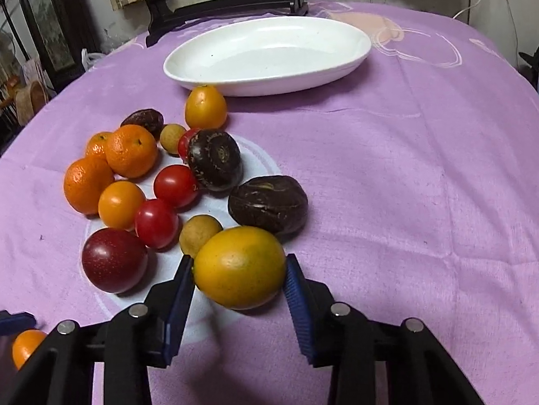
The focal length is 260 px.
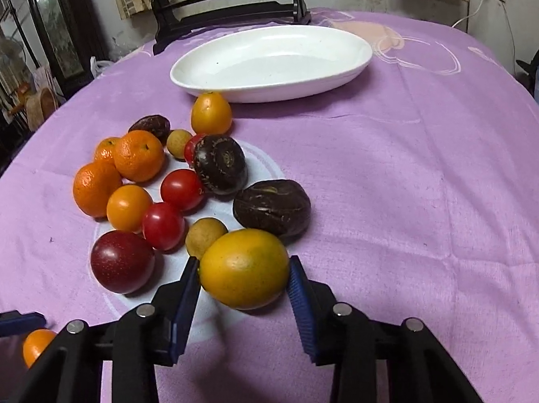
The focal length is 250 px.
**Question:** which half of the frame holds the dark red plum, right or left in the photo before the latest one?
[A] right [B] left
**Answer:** [B]

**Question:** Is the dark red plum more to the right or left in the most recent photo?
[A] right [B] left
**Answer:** [B]

